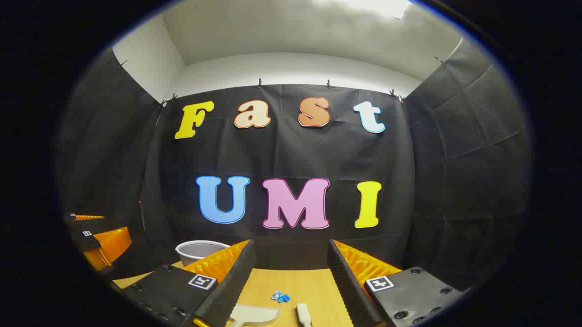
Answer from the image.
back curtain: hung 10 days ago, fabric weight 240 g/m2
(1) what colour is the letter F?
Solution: Yellow
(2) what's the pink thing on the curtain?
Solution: A letter M
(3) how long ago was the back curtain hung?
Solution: 10 days ago
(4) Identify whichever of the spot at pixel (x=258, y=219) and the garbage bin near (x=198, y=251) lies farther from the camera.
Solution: the spot at pixel (x=258, y=219)
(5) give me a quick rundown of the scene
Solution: A fisheye view looks past black and orange gripper fingers at a light wooden table with a pale container and a few small items on it. Black curtains hang around the table, with big colourful cut-out letters on the back one. A white wall and ceiling show above.
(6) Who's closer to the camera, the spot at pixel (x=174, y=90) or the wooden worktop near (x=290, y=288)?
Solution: the wooden worktop near (x=290, y=288)
